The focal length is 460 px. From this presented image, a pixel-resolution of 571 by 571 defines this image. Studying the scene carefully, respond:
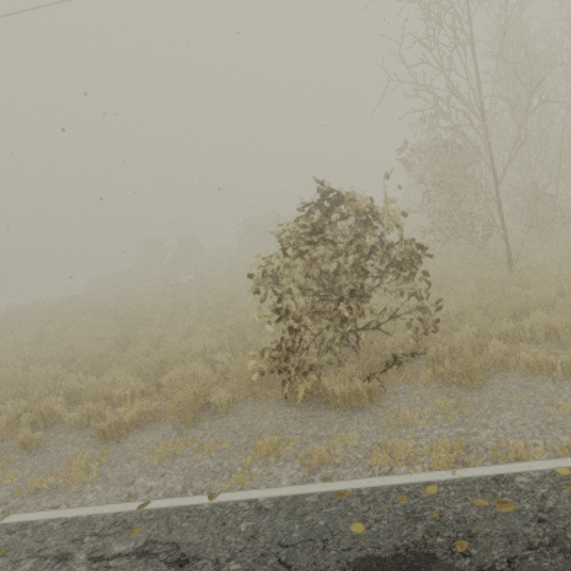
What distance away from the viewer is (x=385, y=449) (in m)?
5.41

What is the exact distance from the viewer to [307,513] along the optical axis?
449 centimetres

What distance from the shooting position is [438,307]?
7.37 m

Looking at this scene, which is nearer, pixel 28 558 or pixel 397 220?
pixel 28 558

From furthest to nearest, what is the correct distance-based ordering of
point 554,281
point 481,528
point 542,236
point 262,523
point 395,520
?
point 542,236
point 554,281
point 262,523
point 395,520
point 481,528

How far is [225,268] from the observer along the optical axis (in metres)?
30.9

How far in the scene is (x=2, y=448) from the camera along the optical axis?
8570 millimetres

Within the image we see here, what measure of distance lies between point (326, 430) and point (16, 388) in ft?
28.3

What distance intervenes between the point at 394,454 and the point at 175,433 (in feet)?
11.8

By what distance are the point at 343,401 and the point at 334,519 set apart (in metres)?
2.57

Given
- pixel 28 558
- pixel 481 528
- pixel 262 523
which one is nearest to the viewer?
pixel 481 528

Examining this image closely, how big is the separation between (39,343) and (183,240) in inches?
892

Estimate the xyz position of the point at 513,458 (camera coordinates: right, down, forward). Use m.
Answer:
(2.33, 1.76, 4.57)

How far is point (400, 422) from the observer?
5960mm

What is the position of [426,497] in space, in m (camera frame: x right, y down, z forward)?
(1.30, 1.93, 4.24)

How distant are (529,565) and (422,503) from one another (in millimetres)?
1093

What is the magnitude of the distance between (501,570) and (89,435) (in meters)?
6.80

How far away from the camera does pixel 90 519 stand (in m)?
5.41

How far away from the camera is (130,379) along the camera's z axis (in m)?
9.59

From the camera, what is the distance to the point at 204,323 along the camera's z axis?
1388cm

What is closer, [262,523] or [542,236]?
[262,523]

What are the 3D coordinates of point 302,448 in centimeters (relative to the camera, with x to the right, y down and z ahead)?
(26, 204, 603)

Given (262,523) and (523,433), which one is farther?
(523,433)
